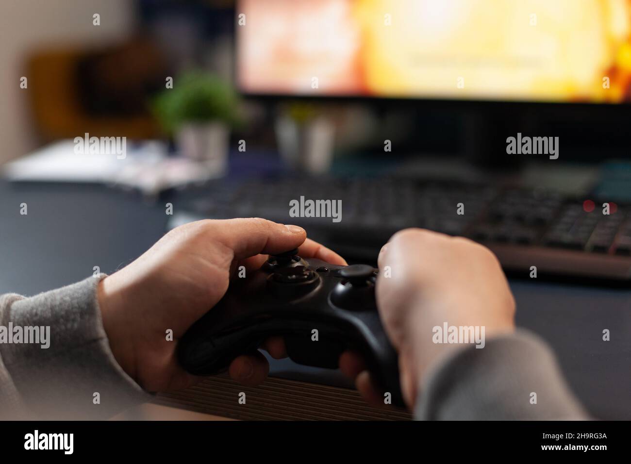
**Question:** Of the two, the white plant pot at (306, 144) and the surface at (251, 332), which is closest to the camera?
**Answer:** The surface at (251, 332) is nearer the lens.

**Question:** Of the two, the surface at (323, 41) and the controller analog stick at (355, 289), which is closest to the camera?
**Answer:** The controller analog stick at (355, 289) is nearer the lens.

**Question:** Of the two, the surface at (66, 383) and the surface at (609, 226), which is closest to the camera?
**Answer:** The surface at (66, 383) is nearer the lens.

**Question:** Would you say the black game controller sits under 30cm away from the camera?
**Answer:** No

